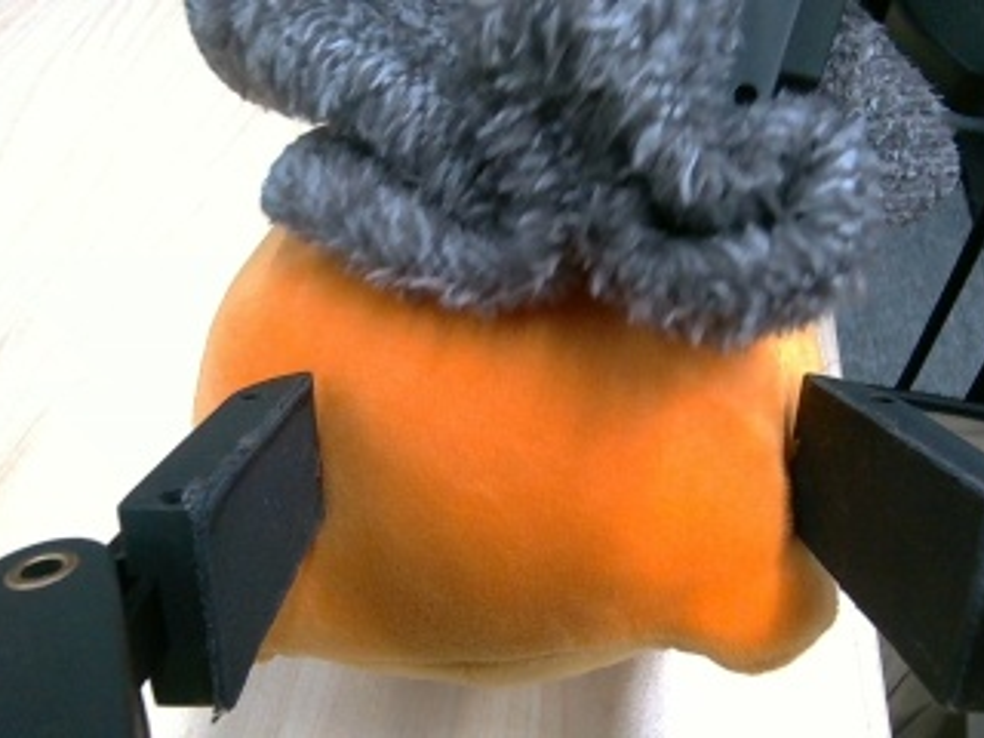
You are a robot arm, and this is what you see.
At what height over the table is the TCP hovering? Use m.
0.087 m
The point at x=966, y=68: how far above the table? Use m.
0.037 m
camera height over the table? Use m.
0.185 m
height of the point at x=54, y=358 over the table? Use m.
0.000 m
